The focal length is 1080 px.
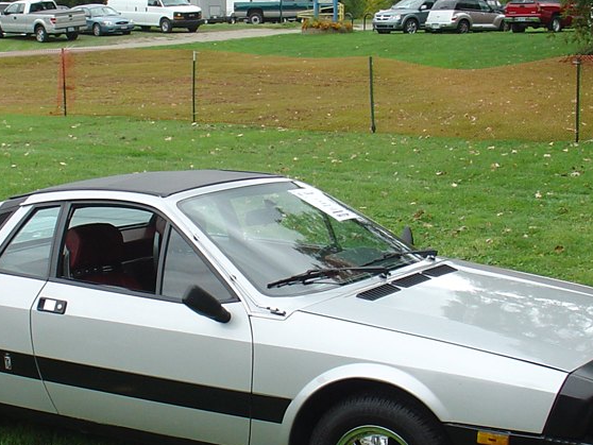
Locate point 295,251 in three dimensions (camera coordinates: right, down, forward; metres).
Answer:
(0.00, 0.14, 5.14)

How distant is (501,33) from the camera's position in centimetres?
4096

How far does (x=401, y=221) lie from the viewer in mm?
10084

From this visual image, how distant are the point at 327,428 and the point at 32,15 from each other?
143ft

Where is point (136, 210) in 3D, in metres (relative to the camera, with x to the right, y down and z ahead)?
(-0.78, -0.06, 5.27)

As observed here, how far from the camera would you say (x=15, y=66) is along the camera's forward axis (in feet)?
109

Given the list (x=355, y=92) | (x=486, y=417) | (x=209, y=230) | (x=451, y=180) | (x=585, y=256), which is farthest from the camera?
(x=355, y=92)

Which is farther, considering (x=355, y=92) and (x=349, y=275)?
(x=355, y=92)

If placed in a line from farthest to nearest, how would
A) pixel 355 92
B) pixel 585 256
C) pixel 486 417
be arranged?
pixel 355 92 > pixel 585 256 > pixel 486 417

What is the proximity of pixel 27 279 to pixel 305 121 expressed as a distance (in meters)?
13.2

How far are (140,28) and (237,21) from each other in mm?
11048

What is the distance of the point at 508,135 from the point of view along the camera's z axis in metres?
15.8

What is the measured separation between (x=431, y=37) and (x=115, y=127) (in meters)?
23.4

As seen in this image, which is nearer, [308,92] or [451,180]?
[451,180]

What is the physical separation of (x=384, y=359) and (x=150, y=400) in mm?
1167

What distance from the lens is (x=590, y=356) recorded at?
426cm

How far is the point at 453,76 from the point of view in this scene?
997 inches

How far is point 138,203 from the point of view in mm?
5201

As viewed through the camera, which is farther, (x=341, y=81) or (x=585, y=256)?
(x=341, y=81)

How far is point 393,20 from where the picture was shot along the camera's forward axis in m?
44.4

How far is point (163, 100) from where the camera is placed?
22.2 m

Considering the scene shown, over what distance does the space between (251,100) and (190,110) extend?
1972mm

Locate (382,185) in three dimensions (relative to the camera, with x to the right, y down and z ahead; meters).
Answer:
(0.94, -0.41, 11.92)
